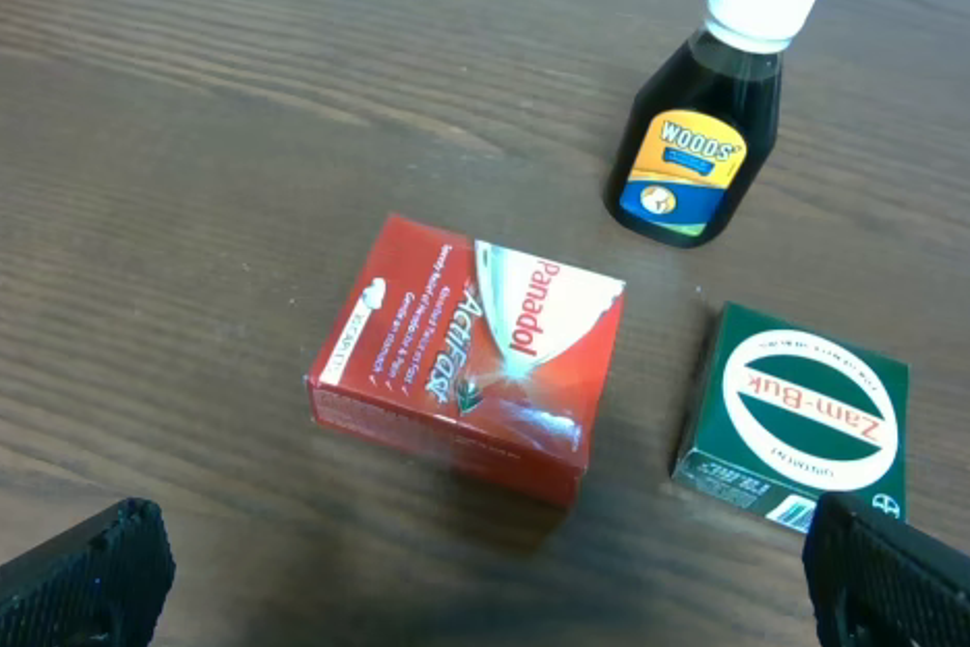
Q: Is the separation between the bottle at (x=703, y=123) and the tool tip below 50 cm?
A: yes
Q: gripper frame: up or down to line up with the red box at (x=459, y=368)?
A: down
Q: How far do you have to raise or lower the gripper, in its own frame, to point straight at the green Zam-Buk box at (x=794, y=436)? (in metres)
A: down: 0.058 m
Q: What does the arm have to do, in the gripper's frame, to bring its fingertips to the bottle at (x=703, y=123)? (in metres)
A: right: 0.081 m, up: 0.022 m, forward: 0.166 m
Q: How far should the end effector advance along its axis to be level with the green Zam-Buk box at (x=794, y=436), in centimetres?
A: around 9.6 cm
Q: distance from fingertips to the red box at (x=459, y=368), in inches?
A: around 4.3 in
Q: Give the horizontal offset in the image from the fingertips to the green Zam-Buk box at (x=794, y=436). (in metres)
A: right: 0.100 m
